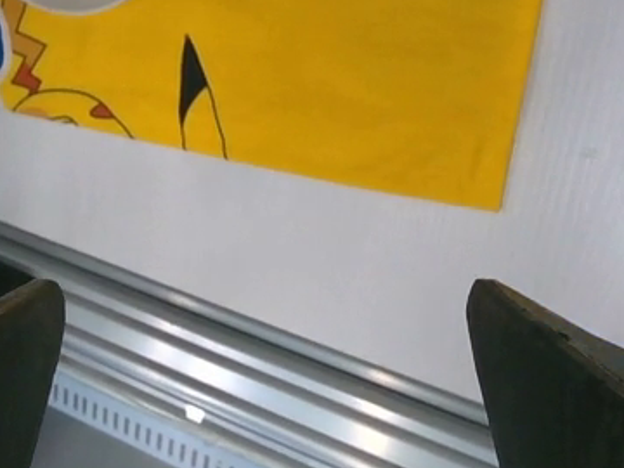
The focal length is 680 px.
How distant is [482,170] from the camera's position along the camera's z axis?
15.59 inches

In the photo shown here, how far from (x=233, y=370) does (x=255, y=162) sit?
0.534 feet

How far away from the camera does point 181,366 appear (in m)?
0.530

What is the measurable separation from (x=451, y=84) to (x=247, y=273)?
194mm

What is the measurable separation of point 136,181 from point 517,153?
10.54 inches

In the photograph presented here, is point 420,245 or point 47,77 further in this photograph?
point 47,77

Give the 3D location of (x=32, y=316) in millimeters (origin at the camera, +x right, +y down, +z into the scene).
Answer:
(-53, 16, 127)

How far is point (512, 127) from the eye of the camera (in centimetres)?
38.2

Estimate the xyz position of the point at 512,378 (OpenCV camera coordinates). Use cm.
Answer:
(3.6, 2.6, 12.6)

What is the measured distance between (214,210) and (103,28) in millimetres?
149

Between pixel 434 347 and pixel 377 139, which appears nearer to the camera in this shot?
pixel 377 139

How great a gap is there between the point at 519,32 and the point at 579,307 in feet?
0.530

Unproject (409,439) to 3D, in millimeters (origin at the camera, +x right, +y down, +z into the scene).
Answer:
(66, 140, 474)

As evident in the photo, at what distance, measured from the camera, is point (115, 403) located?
22.34 inches

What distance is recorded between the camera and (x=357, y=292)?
0.453 m

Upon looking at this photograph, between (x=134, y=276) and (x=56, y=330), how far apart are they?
38.9 cm

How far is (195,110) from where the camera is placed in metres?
0.455

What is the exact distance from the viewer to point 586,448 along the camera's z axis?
0.319ft

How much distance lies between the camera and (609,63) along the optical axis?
35.5cm

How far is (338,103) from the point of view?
1.363 feet

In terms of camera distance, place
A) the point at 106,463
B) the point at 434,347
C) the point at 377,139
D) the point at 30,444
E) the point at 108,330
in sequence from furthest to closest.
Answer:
the point at 106,463 → the point at 108,330 → the point at 434,347 → the point at 377,139 → the point at 30,444

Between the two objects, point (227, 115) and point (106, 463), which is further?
point (106, 463)

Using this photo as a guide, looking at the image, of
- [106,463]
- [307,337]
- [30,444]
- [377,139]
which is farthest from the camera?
[106,463]
